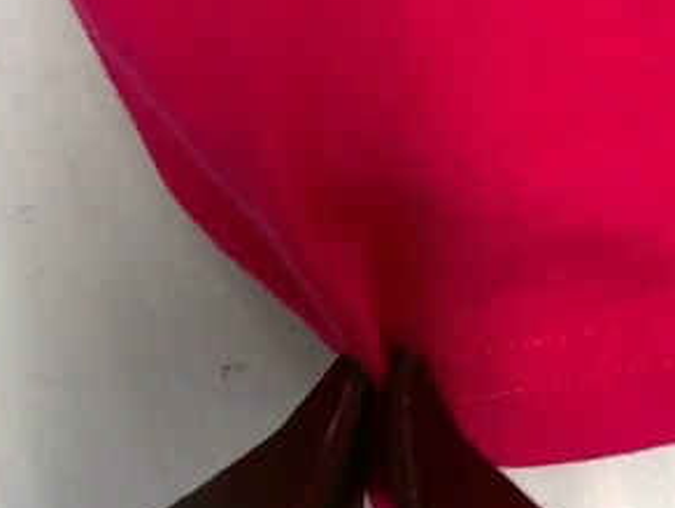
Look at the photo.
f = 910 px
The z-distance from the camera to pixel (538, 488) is 6.1 inches.
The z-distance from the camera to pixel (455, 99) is 5.2 inches.
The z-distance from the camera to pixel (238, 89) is 5.2 inches.
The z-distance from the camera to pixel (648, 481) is 6.1 inches.
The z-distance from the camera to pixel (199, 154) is 5.4 inches.
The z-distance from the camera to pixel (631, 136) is 5.2 inches.
